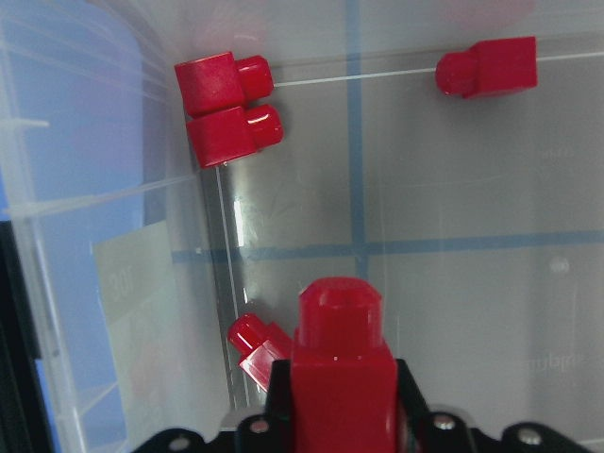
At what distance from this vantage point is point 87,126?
0.183 m

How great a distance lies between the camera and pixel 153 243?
0.765 feet

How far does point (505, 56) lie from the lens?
0.273 m

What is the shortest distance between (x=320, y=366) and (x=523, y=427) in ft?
0.184

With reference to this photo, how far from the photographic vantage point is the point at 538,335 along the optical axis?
1.114 feet

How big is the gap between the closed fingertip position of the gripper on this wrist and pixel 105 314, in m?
0.101

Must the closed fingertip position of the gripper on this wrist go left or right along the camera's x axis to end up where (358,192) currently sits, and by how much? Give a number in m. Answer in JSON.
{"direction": "right", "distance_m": 0.027}

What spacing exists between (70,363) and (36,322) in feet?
0.064

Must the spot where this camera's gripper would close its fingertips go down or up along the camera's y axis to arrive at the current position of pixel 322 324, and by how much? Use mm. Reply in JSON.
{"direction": "up", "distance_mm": 26}

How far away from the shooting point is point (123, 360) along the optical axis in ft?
0.634

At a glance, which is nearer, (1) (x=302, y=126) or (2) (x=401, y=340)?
(1) (x=302, y=126)

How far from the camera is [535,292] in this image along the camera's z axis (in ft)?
1.095

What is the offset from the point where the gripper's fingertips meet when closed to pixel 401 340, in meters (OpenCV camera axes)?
(0.062, 0.029, 0.177)

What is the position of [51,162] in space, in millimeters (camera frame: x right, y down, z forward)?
(-92, -24, 159)

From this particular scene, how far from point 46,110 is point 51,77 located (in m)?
0.014

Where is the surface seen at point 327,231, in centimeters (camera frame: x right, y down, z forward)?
(1.7, 0.2, 32.3)

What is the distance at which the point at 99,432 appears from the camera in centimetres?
17.5

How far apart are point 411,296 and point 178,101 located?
217mm

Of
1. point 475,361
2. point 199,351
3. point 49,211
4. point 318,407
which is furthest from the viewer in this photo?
point 475,361

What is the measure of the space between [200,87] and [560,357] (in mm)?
333

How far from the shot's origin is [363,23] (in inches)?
10.76

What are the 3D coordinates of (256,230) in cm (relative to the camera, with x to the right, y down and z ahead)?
(-3.5, 0.2, 32.1)

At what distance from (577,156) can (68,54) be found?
32.5 centimetres

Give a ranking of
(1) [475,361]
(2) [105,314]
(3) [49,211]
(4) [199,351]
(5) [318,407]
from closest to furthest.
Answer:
(5) [318,407] → (3) [49,211] → (2) [105,314] → (4) [199,351] → (1) [475,361]

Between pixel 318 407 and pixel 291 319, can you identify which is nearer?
pixel 318 407

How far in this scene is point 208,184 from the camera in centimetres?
31.5
